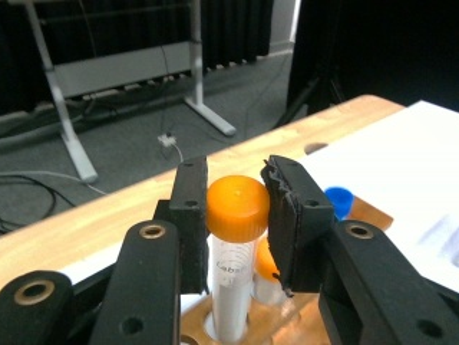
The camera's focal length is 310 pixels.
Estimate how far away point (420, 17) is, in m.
1.004
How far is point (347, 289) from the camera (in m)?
0.061
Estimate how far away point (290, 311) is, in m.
0.160
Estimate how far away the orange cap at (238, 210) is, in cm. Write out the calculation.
True size ≈ 2.0 cm
Opposite edges: (238, 176), (238, 242)
Size in pixels = 242 - 176 = 66 px
Depth = focal length × true size / size in pixels = 310 × 2.0 / 66 = 9.4 cm
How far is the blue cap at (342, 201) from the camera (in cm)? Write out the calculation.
True size ≈ 1.6 cm
Opposite edges: (335, 188), (348, 213)
Size in pixels = √((348 - 335)² + (213 - 188)²) = 28 px
Depth = focal length × true size / size in pixels = 310 × 1.6 / 28 = 17.7 cm
